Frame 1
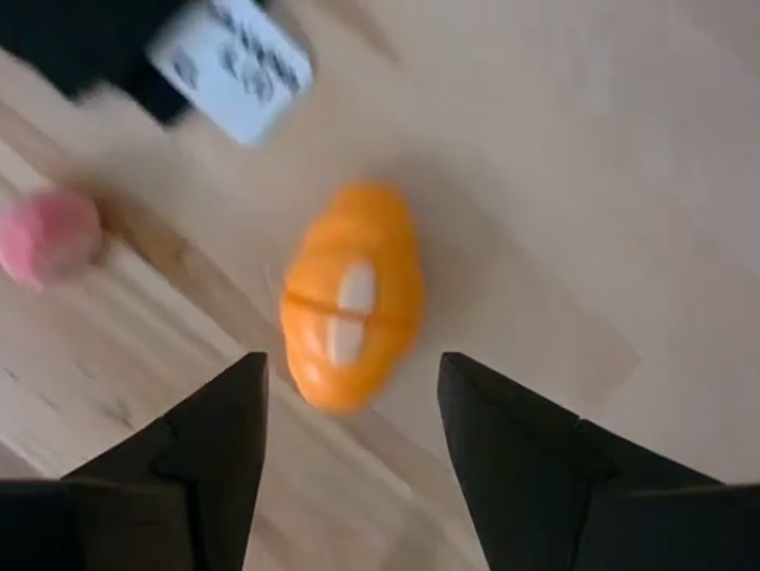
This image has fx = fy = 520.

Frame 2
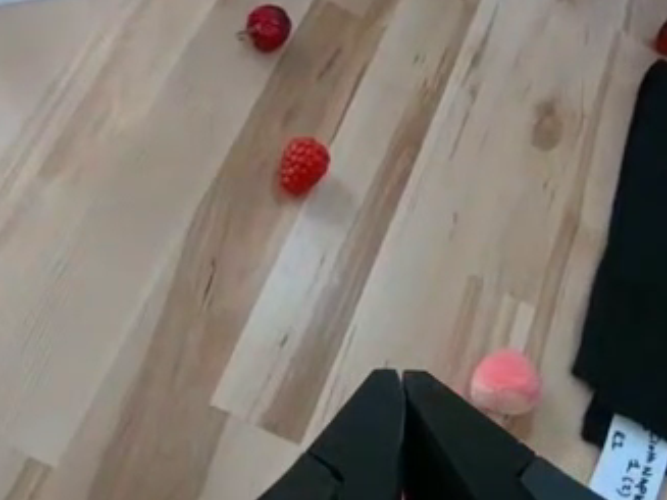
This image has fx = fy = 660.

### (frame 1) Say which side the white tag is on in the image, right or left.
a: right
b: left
b

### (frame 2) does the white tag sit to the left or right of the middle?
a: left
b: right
b

